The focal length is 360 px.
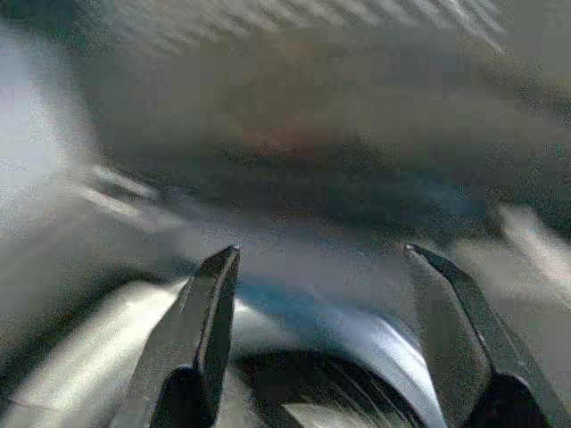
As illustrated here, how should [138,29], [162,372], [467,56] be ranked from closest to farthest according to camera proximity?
[162,372] → [467,56] → [138,29]

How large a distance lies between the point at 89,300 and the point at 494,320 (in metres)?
0.388

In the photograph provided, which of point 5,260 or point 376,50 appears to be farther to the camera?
point 5,260

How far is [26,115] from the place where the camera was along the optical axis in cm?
32.1

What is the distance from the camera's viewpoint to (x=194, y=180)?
31.3 centimetres

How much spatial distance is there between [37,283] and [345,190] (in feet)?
0.949

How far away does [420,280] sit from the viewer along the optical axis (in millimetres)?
101

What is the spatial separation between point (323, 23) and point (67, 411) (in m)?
0.382

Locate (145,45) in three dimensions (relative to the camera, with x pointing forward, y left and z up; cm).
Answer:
(27.4, 10.6, 12.5)

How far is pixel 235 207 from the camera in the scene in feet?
0.998

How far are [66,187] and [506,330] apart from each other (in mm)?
355

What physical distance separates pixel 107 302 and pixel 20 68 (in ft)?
0.761

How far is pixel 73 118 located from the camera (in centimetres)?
34.5

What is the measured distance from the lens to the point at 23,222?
31.3 cm

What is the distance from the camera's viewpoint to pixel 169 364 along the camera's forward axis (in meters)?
0.068

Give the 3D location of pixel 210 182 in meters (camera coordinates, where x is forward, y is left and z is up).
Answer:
(0.307, 0.064, 0.023)

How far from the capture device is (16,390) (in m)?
0.322

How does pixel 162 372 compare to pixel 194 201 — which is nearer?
pixel 162 372

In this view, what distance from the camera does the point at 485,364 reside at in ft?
0.219

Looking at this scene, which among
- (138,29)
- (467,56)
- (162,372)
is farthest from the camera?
(138,29)

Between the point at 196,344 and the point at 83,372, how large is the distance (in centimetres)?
35.2

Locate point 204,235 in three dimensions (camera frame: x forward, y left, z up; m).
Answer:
(0.325, 0.073, -0.023)

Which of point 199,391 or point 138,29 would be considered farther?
point 138,29
